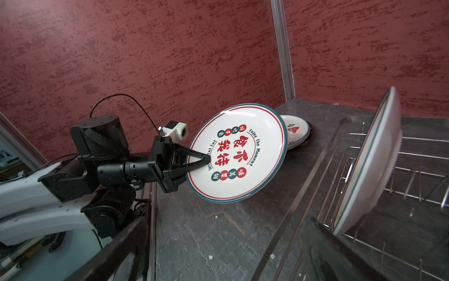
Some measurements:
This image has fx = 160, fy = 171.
Suppose the image is cut in two down the middle and only the right piece is saved. Is the part of the dish rack at column 398, row 238 in the saved piece?

yes

Would the dish rack at column 398, row 238 be on the right or left hand side of a person looking over the camera's shoulder?

right

